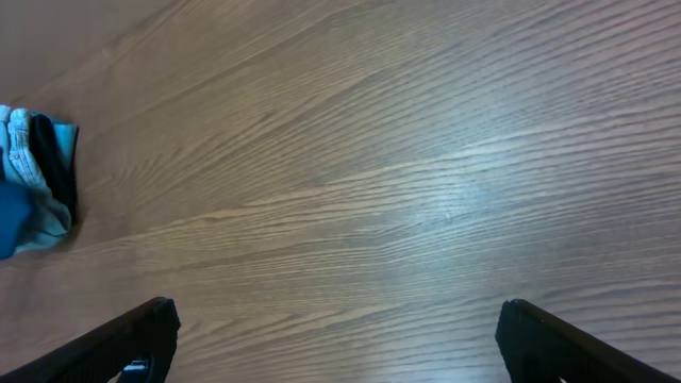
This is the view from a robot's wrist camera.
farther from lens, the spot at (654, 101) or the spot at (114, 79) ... The spot at (114, 79).
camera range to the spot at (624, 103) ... 0.33m.
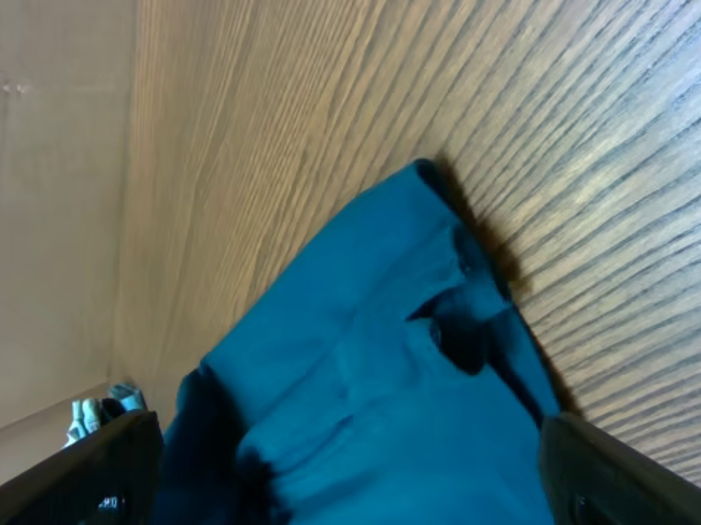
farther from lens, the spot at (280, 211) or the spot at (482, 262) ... The spot at (280, 211).
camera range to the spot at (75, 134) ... 0.51m.
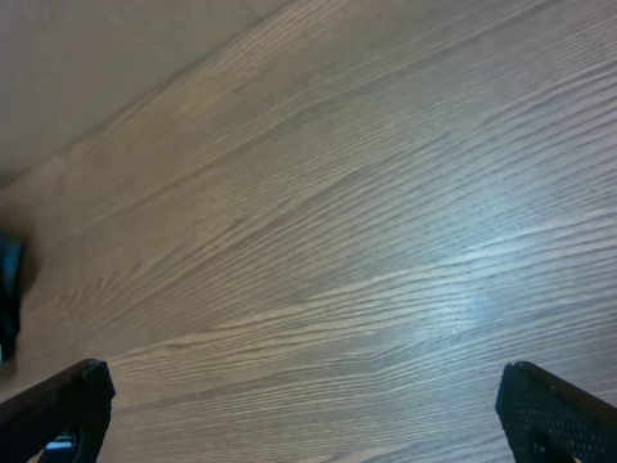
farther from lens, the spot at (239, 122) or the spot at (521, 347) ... The spot at (239, 122).
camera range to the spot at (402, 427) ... 0.41m.
